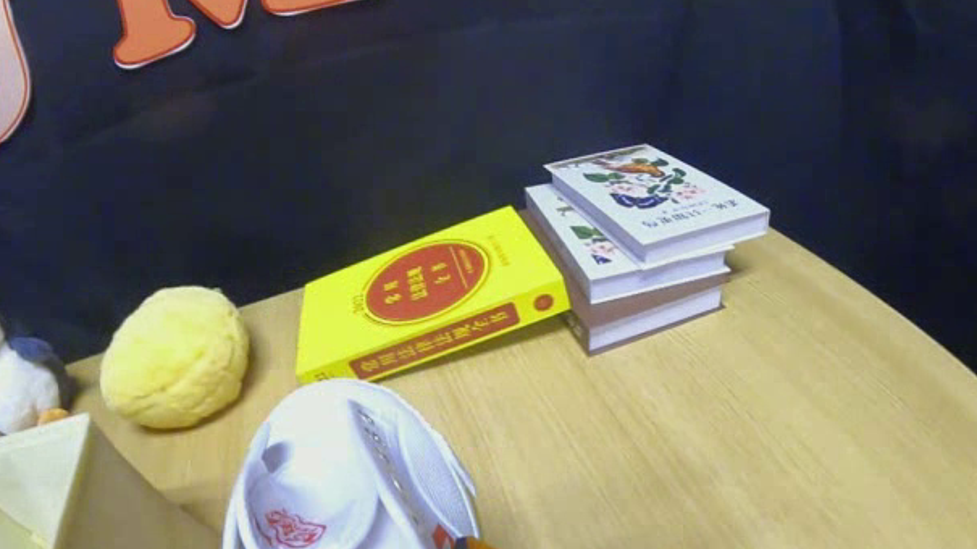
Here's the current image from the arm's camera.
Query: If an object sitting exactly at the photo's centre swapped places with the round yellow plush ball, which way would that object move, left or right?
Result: left
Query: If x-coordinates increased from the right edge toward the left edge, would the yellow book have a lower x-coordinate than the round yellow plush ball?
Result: yes
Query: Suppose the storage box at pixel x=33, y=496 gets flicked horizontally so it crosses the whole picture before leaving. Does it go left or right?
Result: right
